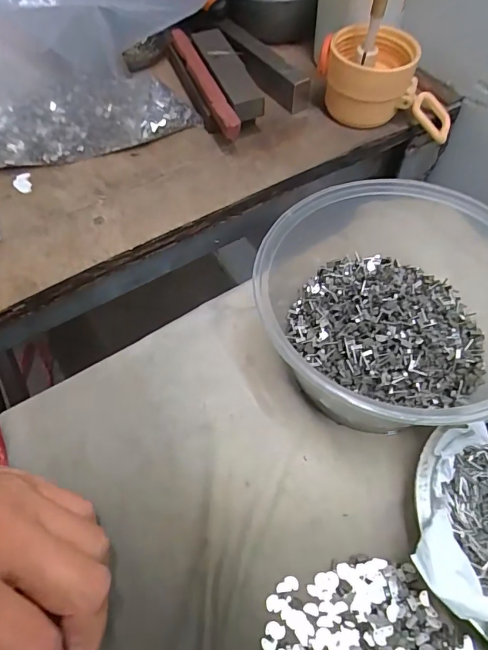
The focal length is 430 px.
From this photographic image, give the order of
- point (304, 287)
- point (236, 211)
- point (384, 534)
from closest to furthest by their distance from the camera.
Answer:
point (384, 534)
point (304, 287)
point (236, 211)

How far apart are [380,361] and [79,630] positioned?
0.18 m

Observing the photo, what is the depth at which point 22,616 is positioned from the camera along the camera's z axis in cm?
14.7

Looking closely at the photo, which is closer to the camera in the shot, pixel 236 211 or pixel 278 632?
pixel 278 632

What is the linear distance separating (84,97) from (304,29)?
21.0 cm

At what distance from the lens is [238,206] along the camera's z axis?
30.6 cm

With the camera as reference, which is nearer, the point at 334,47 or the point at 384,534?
the point at 384,534

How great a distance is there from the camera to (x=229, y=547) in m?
0.21

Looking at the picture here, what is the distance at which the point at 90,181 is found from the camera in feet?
1.04

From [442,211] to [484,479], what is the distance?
192 millimetres

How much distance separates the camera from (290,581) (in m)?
0.20

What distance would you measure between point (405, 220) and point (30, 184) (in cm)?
27.8

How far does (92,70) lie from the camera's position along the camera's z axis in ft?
1.16

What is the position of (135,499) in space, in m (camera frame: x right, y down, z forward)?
(-0.055, 0.089, 0.220)

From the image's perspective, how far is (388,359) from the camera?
22.9 cm

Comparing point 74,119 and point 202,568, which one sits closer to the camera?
point 202,568

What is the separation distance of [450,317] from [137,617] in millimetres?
216

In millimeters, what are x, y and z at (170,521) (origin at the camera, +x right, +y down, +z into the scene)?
(-36, 97, 215)

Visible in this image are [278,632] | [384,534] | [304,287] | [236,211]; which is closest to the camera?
[278,632]

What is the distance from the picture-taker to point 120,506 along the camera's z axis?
219mm

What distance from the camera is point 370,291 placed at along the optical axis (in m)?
0.25

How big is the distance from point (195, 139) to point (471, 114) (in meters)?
0.23

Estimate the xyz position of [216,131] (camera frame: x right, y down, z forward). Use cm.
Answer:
(-2.1, -15.1, 33.9)
